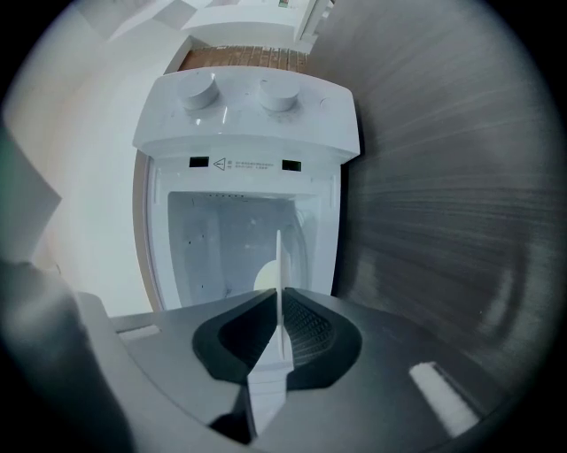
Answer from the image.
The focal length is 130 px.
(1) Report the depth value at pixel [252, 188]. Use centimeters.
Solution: 14.6 cm
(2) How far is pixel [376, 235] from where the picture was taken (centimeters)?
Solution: 12.6 cm
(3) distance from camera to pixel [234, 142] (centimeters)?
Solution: 11.4 cm
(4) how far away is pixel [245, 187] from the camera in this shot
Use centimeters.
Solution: 14.4 cm
